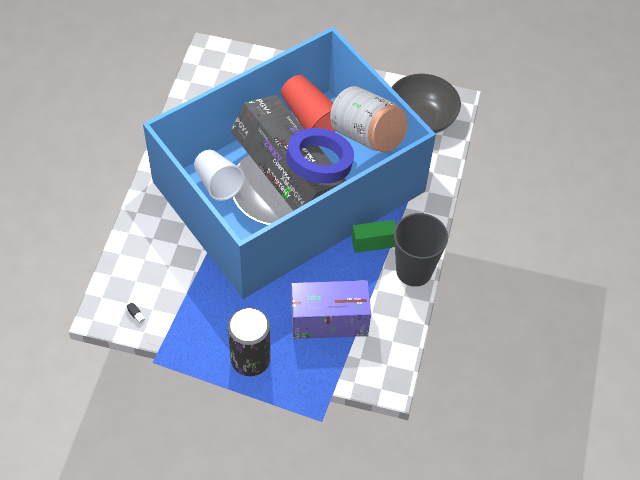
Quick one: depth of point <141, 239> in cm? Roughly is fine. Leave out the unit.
197
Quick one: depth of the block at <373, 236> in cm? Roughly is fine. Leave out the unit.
193
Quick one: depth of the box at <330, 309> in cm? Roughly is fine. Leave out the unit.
182
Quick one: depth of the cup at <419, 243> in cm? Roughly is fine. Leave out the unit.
193
